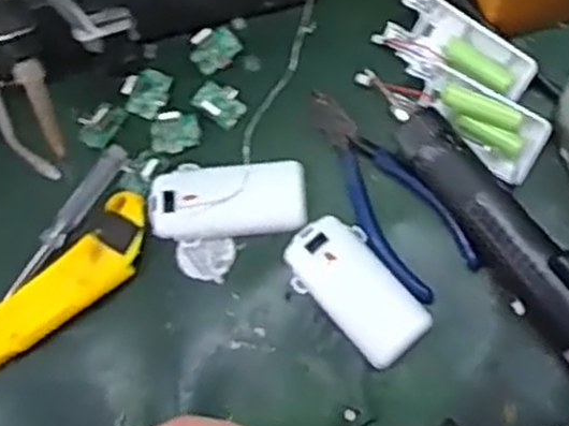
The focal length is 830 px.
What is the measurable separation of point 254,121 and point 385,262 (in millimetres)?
121

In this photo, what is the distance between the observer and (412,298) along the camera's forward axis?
1.620ft

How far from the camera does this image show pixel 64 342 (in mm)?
520

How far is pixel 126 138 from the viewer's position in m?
0.553

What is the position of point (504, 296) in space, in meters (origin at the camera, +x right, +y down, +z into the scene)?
(0.132, 0.051, 0.494)

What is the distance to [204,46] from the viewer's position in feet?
1.813

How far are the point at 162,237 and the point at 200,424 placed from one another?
13.5cm

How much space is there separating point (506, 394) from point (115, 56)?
310mm

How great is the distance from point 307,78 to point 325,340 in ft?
0.548

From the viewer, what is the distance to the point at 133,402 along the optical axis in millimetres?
508

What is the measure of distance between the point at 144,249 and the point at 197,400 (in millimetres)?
96

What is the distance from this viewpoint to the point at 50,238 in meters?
0.536

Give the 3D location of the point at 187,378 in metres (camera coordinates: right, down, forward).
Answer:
(-0.056, 0.098, 0.511)

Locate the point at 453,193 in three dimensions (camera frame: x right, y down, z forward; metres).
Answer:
(0.098, -0.011, 0.476)

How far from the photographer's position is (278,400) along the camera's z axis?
1.630 feet

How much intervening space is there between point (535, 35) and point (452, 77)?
7.2 centimetres

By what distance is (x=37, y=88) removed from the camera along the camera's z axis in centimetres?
42.3

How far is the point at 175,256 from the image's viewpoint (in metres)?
0.523
